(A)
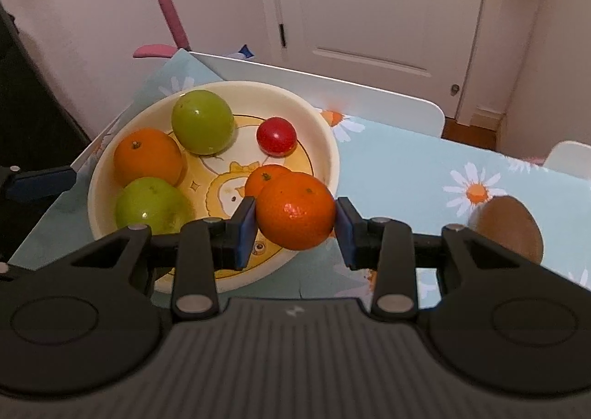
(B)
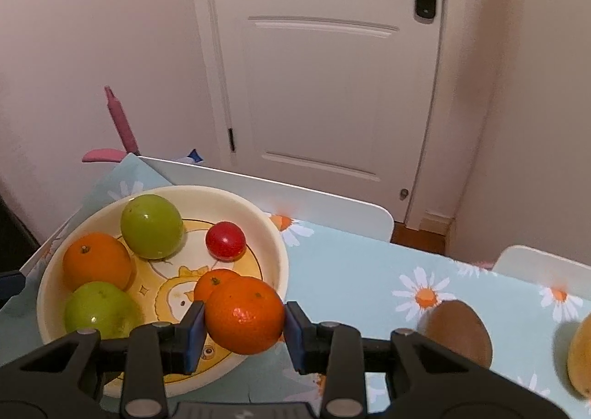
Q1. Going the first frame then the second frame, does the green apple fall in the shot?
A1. yes

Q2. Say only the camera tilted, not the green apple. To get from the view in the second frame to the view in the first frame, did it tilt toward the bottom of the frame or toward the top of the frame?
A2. toward the bottom of the frame

